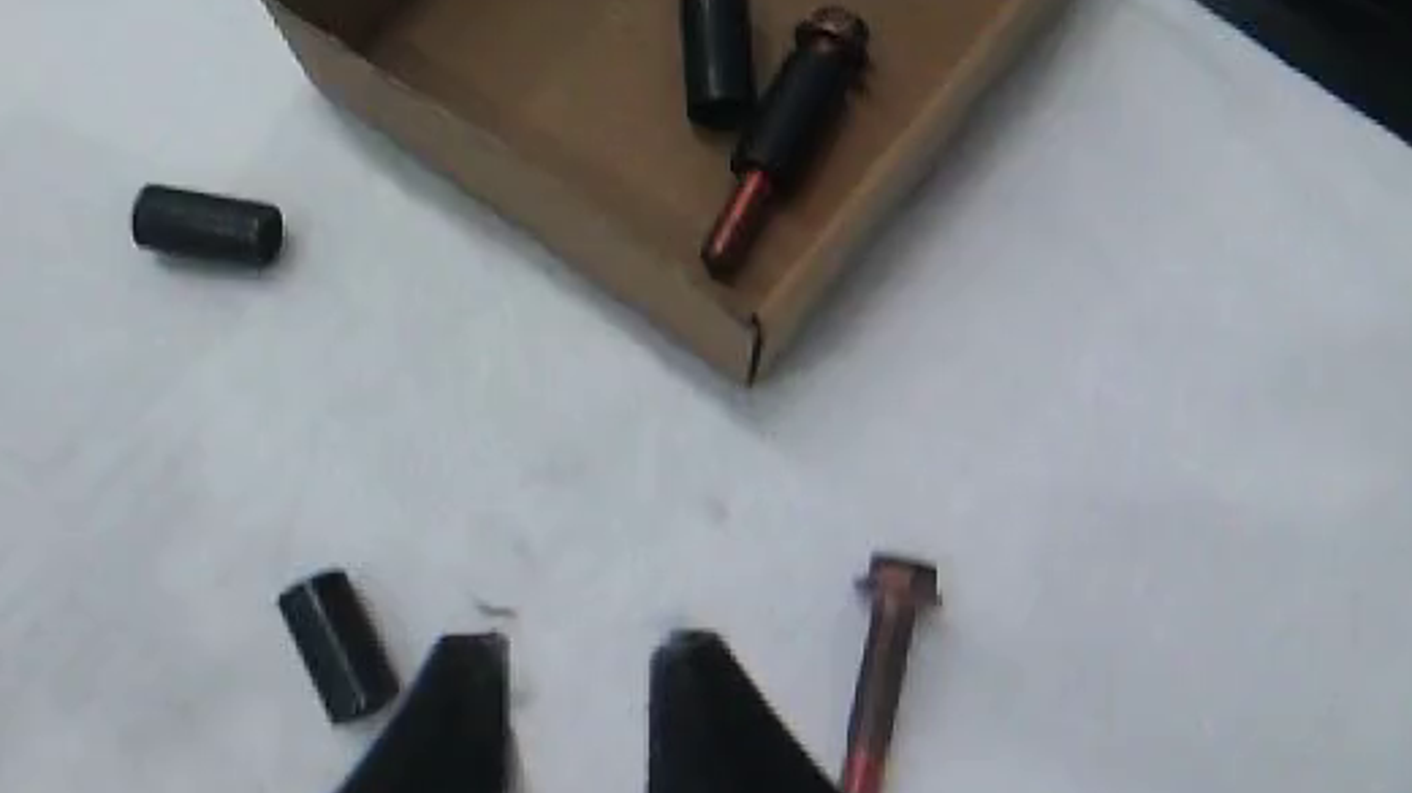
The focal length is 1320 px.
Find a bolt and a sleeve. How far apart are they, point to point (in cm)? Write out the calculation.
Bolt: at (886, 677), depth ≈ 29.0 cm
Sleeve: at (338, 642), depth ≈ 29.3 cm
Offset in the image plane ≈ 12.0 cm
Depth offset = 29.3 - 29.0 = 0.3 cm
Straight-line distance = sqrt(offset in the image plane^2 + depth offset^2) = sqrt(12.0^2 + 0.3^2) = 12.0 cm
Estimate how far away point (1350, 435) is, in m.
0.305
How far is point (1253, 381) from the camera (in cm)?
30.9
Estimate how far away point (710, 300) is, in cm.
27.5
